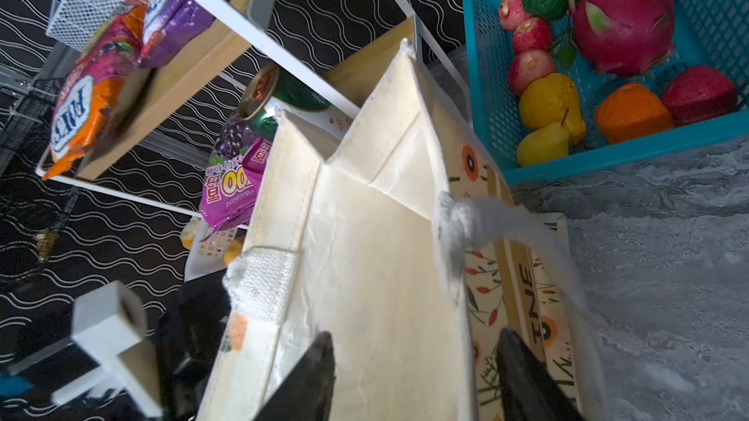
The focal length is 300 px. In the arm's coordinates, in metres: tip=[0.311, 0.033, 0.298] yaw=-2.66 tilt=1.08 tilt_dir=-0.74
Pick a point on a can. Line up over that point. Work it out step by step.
Can: pixel (274, 93)
Going straight down, the gripper lands at: (563, 350)
Gap right in the image ~ -0.140 m
Gap up in the image ~ 0.177 m
Image right, in the arm's axes = (cos(yaw), sin(yaw)) = (cos(-2.66), sin(-2.66)) = (-0.886, -0.463)
Image up, in the arm's axes = (-sin(yaw), cos(yaw)) = (0.463, -0.886)
Move = gap right * image right + gap up * image up = -0.140 * (-0.886, -0.463) + 0.177 * (0.463, -0.886) = (0.206, -0.092) m
Goal = tip + move = (0.311, 0.033) + (0.206, -0.092) = (0.517, -0.059) m
Length of the move = sqrt(0.206**2 + (-0.092)**2) = 0.226 m
Lined up to begin with (within 0.02 m)? 0.226 >= 0.02, so no
